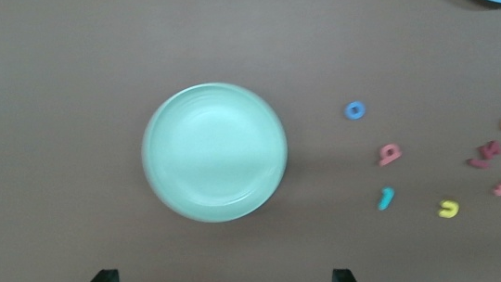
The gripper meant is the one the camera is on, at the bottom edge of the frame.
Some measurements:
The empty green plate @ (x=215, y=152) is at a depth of 52.4 cm.
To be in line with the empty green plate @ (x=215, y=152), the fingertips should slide 4.0 cm to the left.
